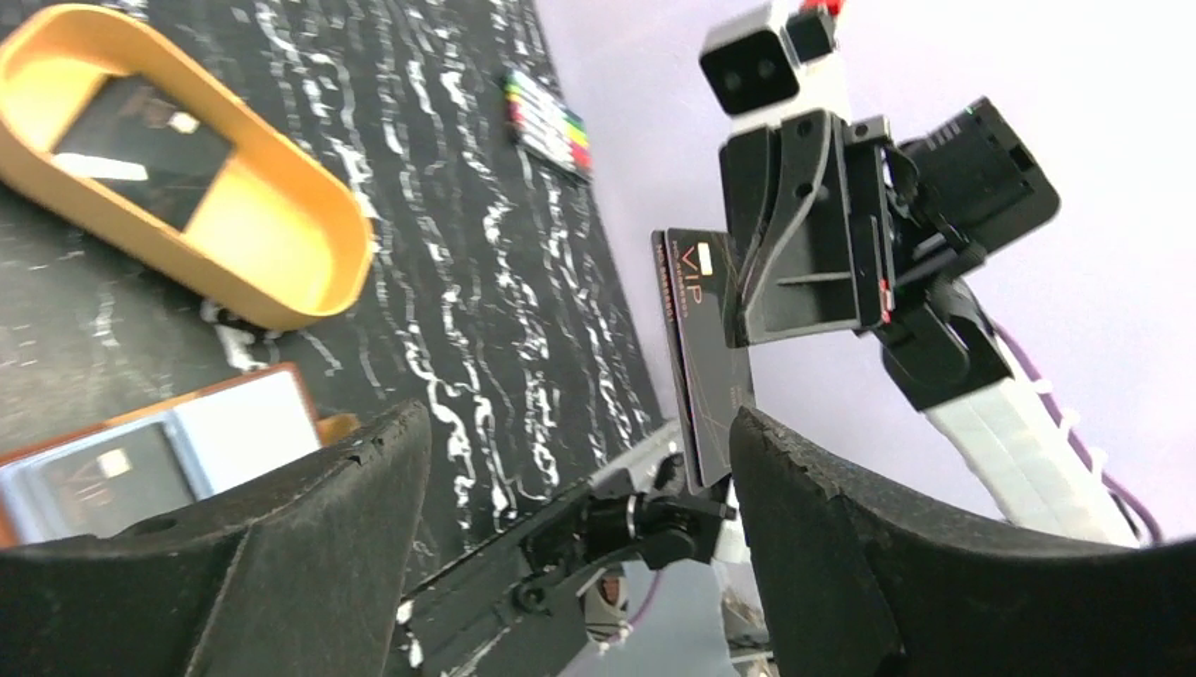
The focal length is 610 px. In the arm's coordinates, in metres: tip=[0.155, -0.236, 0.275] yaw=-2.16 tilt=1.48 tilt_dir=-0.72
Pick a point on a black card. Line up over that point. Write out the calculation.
Black card: at (700, 282)
Going straight down, the gripper lands at: (98, 544)
Offset right in the picture: about 0.049 m
Offset up in the picture: about 0.065 m
Picture right, in the arm's axes = (cos(yaw), sin(yaw)) = (cos(-2.16), sin(-2.16)) = (-0.556, -0.831)
Picture up, in the arm's axes = (-sin(yaw), cos(yaw)) = (0.831, -0.556)
Move = offset right * picture right + offset up * picture up = 0.049 * (-0.556, -0.831) + 0.065 * (0.831, -0.556) = (0.027, -0.077) m
Goal = tip + move = (0.155, -0.236) + (0.027, -0.077) = (0.182, -0.313) m
Length of the move = sqrt(0.027^2 + (-0.077)^2) = 0.082 m
Already lined up (within 0.02 m)? 0.082 >= 0.02, so no
